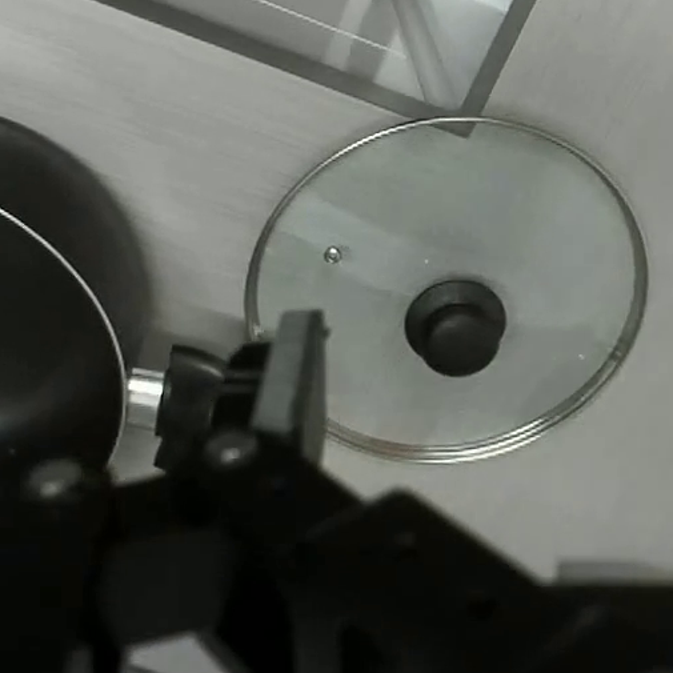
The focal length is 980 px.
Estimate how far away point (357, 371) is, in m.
0.633
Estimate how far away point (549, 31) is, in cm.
53.7
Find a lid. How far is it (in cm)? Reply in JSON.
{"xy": [459, 243], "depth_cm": 59.4}
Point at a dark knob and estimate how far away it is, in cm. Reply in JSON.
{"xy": [459, 319], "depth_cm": 57.1}
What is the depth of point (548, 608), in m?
0.086
